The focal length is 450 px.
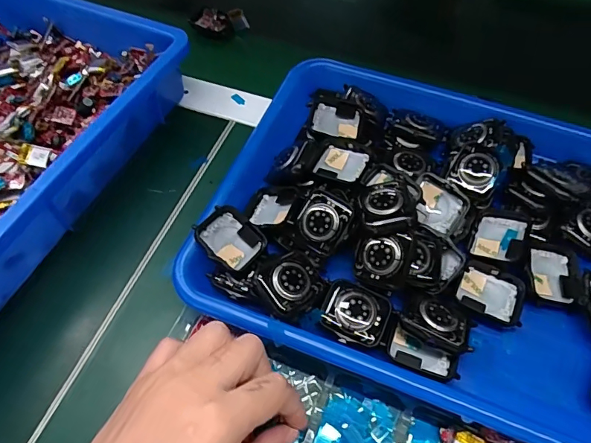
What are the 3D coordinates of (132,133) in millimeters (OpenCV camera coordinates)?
(-133, -71, 361)

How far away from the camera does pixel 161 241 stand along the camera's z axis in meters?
0.340

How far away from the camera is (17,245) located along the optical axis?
285 millimetres

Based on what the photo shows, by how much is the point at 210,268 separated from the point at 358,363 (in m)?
0.113

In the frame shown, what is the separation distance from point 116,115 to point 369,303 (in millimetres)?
225

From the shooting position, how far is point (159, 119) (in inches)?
15.25

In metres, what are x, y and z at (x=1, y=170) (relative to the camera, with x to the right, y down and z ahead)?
(-0.216, -0.037, 0.325)

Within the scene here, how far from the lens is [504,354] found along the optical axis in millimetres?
282

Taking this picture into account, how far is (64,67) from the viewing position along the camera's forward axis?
0.406 m

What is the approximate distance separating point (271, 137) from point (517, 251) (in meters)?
0.195

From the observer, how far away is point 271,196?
332 millimetres

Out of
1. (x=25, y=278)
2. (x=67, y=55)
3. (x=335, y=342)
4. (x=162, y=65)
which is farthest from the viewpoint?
(x=67, y=55)

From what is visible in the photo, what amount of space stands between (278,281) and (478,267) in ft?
0.454

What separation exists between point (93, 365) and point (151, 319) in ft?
0.169

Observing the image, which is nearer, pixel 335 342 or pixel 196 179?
pixel 335 342

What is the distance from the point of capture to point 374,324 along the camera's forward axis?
0.271 m

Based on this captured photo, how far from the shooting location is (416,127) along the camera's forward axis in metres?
0.357

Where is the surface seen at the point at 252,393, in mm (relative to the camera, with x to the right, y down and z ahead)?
(-20, 81, 211)

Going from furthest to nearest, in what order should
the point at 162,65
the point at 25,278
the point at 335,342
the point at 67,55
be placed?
the point at 67,55
the point at 162,65
the point at 25,278
the point at 335,342

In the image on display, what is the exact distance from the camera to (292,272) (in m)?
0.278

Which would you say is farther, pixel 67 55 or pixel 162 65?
pixel 67 55

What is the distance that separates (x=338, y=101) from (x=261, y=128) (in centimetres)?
6.5

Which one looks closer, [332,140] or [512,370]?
[512,370]
